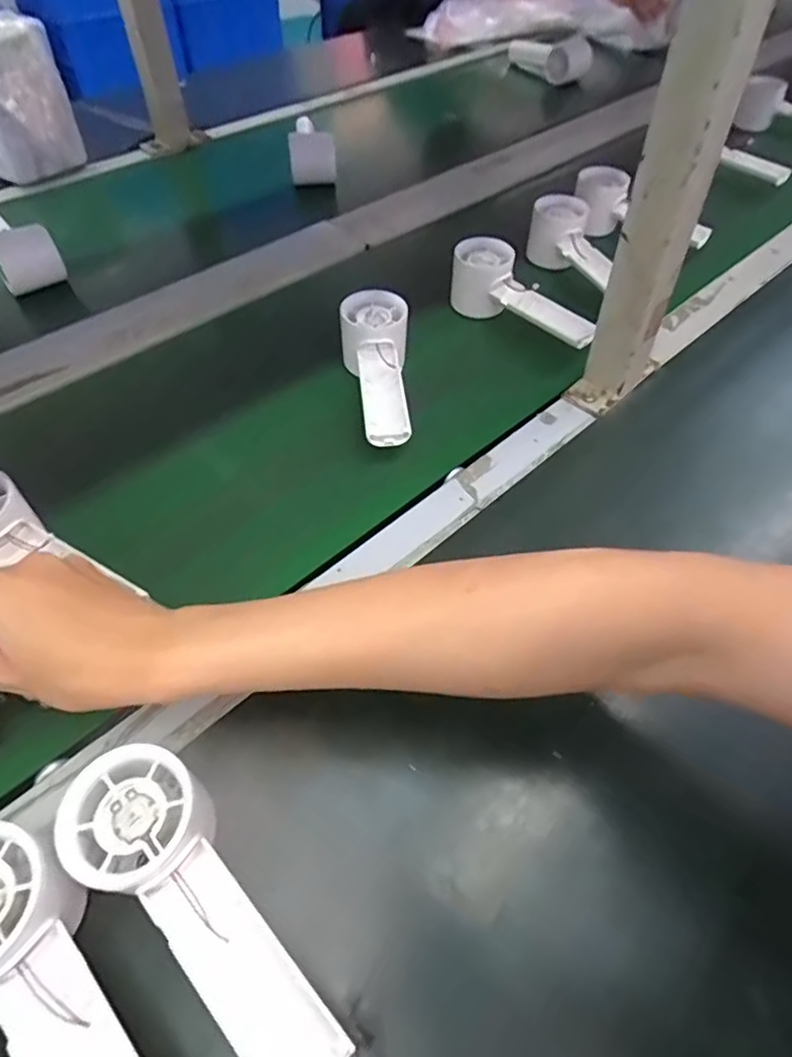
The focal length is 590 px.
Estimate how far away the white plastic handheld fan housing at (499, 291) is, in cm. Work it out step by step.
Opposite edges: (450, 283), (594, 325)
True size: about 14.2 cm
Size in pixels = sqrt((594 - 450)^2 + (325 - 283)^2) = 150 px
Depth = focal length * true size / size in pixels = 590 * 14.2 / 150 = 55.9 cm
